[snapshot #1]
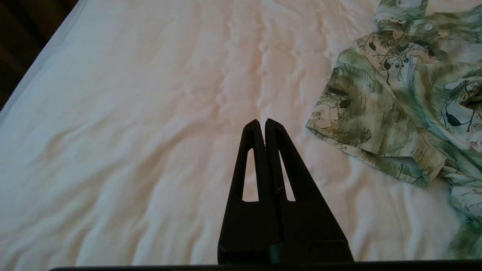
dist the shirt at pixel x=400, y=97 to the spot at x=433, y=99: 4 cm
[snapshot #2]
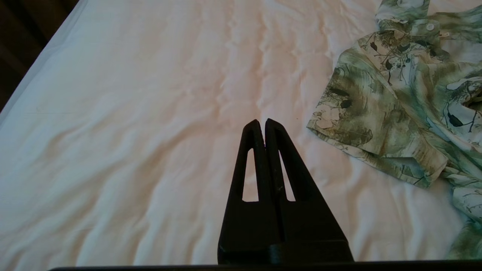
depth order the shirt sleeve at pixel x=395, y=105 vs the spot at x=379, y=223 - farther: The shirt sleeve at pixel x=395, y=105
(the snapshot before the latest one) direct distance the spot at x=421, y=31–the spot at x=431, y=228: 38 cm
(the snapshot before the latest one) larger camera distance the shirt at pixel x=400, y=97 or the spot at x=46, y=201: The shirt at pixel x=400, y=97
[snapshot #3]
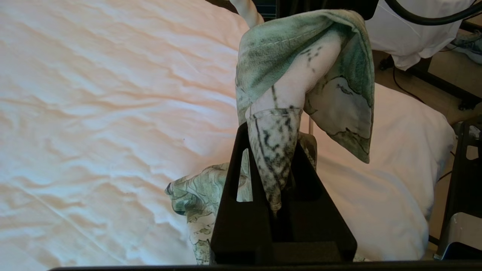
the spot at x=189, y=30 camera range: 59 cm
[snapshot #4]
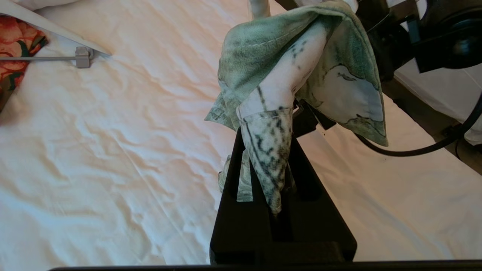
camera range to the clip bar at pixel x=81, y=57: 55 cm
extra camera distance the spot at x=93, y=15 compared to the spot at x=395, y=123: 11 cm
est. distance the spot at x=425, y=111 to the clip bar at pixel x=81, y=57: 155 cm
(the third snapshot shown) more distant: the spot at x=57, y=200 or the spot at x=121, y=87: The spot at x=121, y=87
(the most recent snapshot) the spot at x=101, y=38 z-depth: 59 cm
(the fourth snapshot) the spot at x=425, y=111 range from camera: 131 cm
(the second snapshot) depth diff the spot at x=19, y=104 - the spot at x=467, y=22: -14 cm
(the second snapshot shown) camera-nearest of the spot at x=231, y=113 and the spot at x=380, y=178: The spot at x=380, y=178
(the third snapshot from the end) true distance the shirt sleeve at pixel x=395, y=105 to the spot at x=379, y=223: 19 cm
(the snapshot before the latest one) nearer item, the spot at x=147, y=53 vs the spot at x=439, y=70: The spot at x=147, y=53
